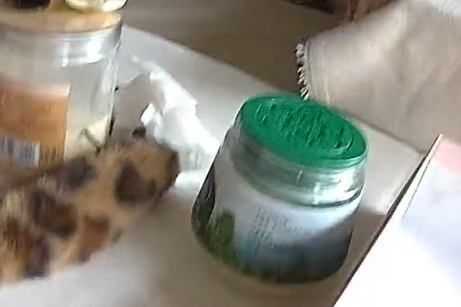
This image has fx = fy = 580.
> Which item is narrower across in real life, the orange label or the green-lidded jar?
orange label
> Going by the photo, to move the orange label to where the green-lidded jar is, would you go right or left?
right
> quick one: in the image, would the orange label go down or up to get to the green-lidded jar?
down
